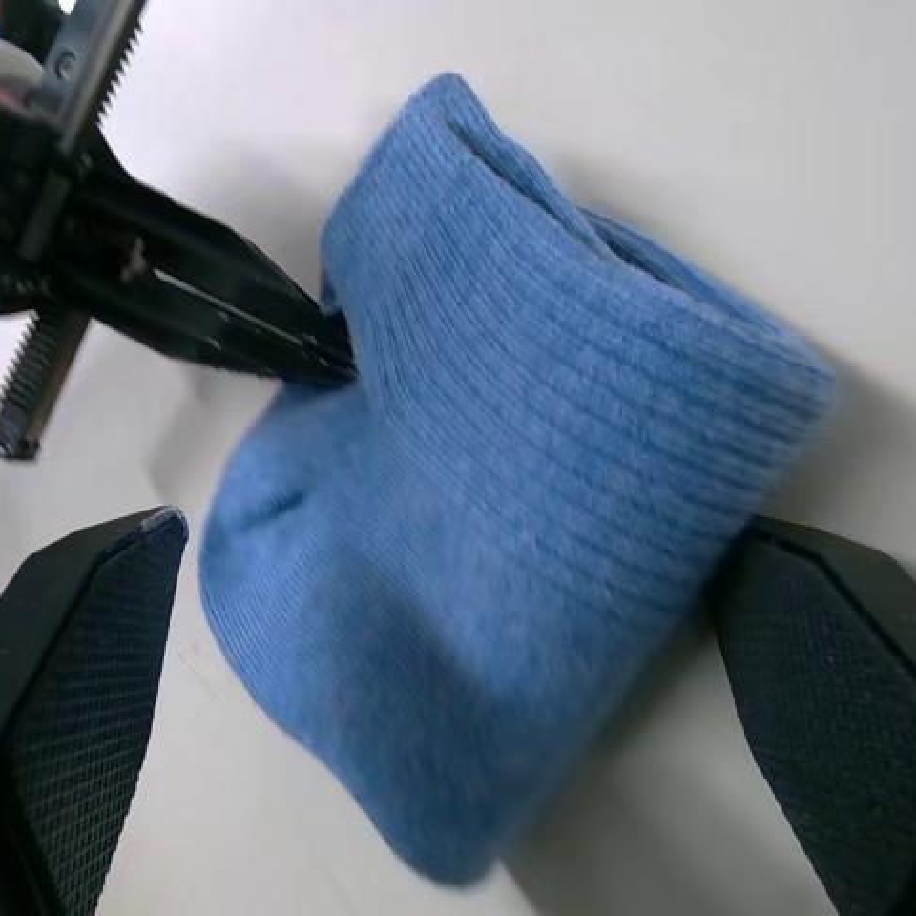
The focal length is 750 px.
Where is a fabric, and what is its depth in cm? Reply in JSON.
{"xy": [457, 542], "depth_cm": 9.8}
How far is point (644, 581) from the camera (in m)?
0.082
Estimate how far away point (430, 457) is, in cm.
10.6
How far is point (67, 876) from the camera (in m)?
0.066
